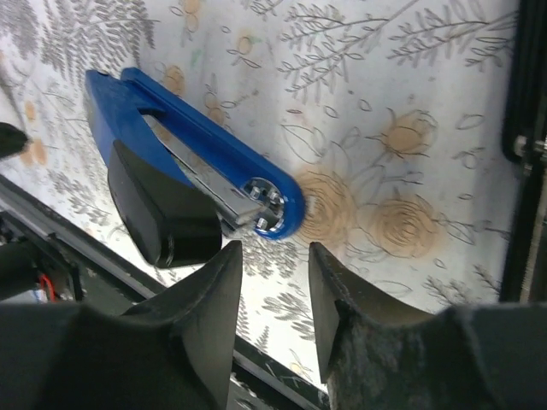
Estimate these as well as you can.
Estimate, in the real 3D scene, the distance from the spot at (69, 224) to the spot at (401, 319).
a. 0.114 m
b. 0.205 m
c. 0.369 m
c.
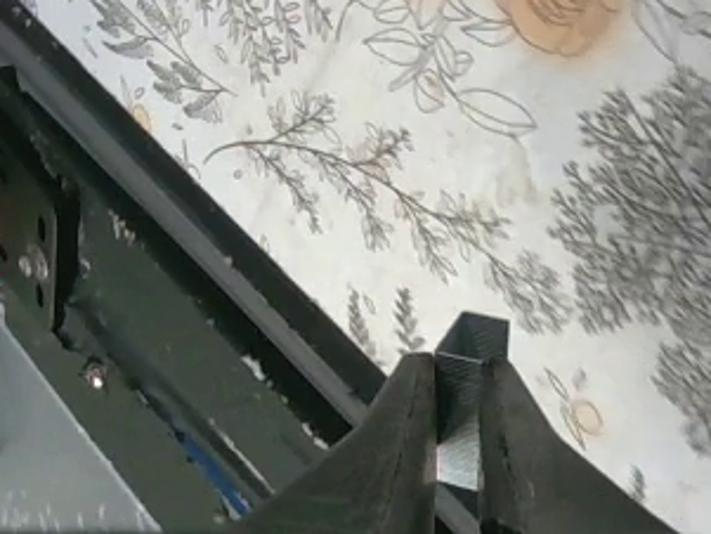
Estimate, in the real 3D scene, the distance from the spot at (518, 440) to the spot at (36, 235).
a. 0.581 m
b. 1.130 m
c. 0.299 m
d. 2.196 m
c.
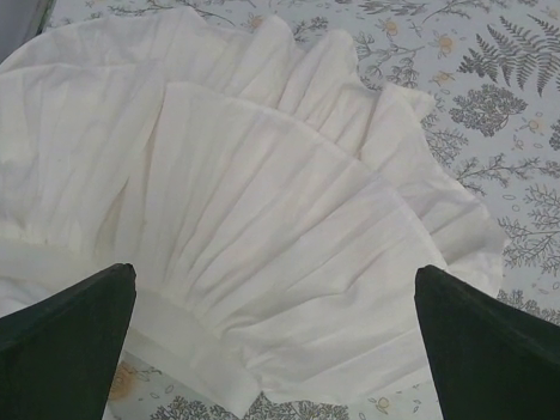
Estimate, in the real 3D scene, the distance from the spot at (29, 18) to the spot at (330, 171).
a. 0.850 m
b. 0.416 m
b.
